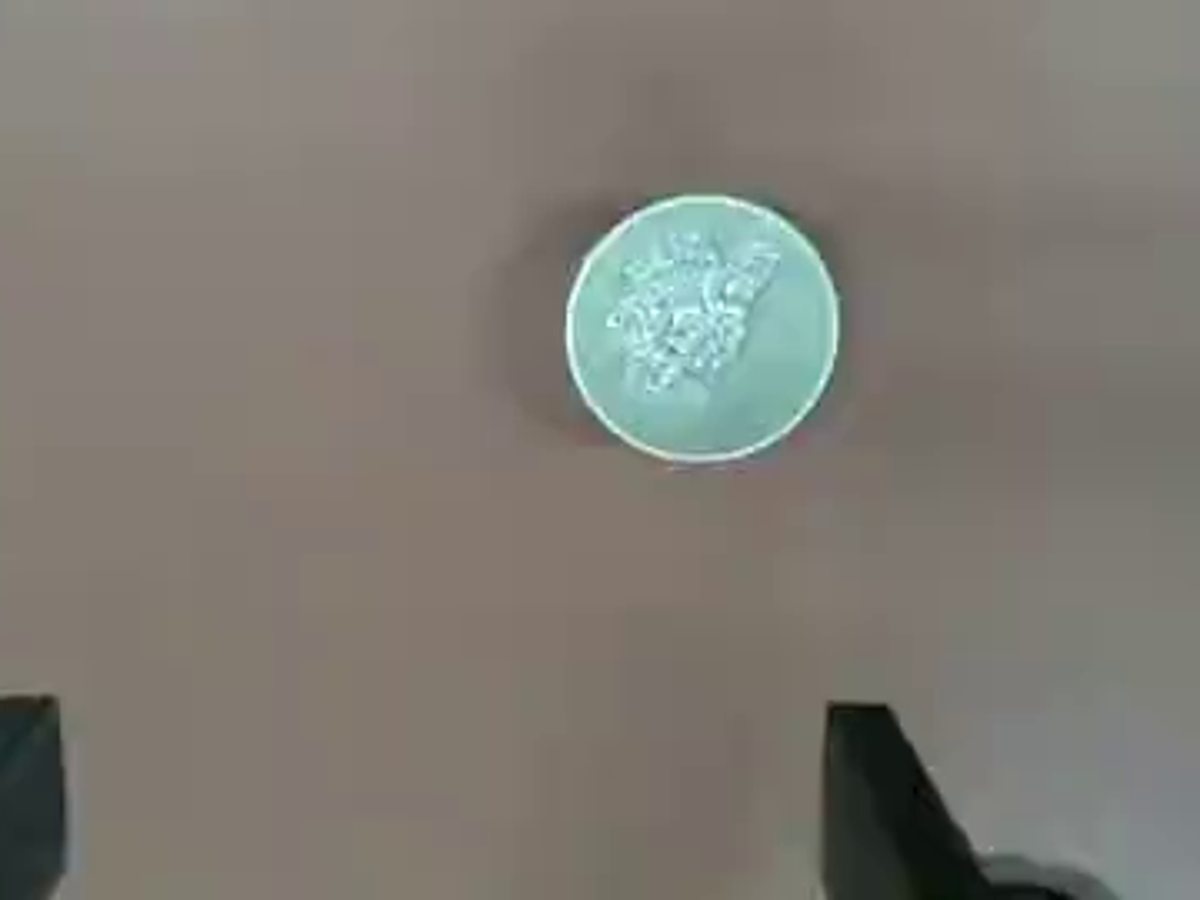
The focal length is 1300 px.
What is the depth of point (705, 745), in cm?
66.4
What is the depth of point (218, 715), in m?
0.666
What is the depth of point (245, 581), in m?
0.652
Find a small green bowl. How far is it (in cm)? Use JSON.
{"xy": [761, 395], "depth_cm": 58.1}
